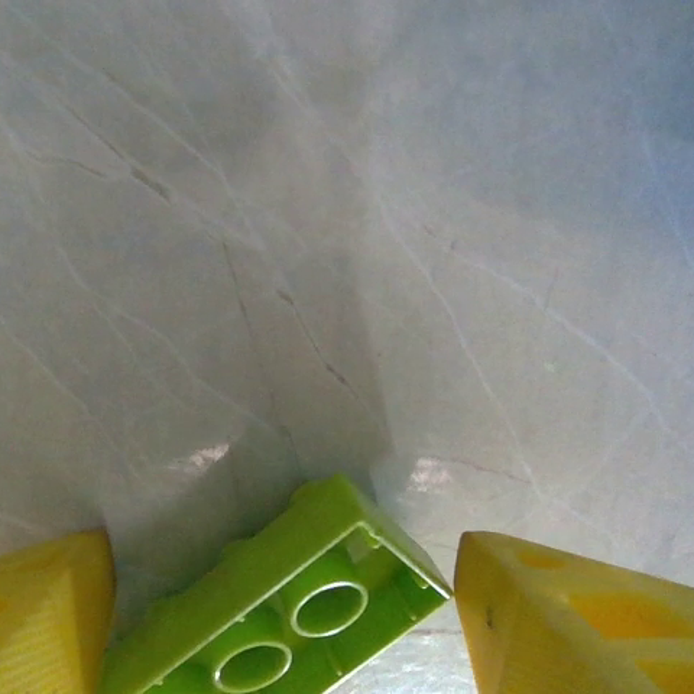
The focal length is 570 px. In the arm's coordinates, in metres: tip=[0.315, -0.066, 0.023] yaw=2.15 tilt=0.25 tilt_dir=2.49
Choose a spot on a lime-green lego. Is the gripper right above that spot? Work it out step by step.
Lime-green lego: pixel (288, 615)
Where the gripper would land: (284, 563)
Gap right in the picture ≈ -0.003 m
Gap up in the picture ≈ 0.001 m
Picture right, in the arm's axes = (cos(yaw), sin(yaw)) = (cos(2.15), sin(2.15)) = (-0.547, 0.837)
Picture up, in the arm's axes = (-sin(yaw), cos(yaw)) = (-0.837, -0.547)
Move = gap right × picture right + gap up × picture up = -0.003 × (-0.547, 0.837) + 0.001 × (-0.837, -0.547) = (0.001, -0.003) m
New position = tip + move = (0.315, -0.066) + (0.001, -0.003) = (0.316, -0.069) m
Length of the move = √(0.001² + (-0.003)²) = 0.003 m
Lined up (within 0.02 m)? 0.003 < 0.02, so yes
